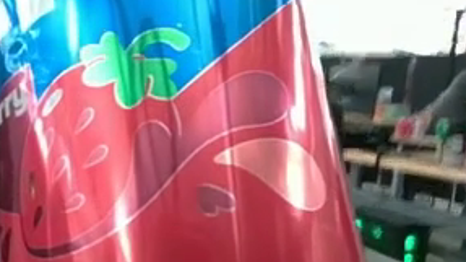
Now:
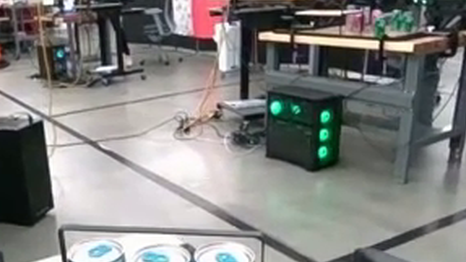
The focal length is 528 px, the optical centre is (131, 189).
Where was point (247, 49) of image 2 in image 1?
hidden
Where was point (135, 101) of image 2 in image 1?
hidden
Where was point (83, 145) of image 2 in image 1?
hidden
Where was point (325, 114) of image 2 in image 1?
[410, 240]
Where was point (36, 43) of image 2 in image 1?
hidden
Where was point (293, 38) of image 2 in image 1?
[378, 160]
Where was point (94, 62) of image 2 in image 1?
hidden
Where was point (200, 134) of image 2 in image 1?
hidden
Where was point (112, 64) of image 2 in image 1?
hidden
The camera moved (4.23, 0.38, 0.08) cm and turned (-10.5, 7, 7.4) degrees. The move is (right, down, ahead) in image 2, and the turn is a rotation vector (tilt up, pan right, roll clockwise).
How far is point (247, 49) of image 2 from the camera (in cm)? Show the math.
In image 1: hidden, so can't triangulate
Estimated depth ≈ 436.1 cm
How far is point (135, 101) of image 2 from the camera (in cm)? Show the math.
In image 1: hidden, so can't triangulate
Estimated depth ≈ 503.6 cm
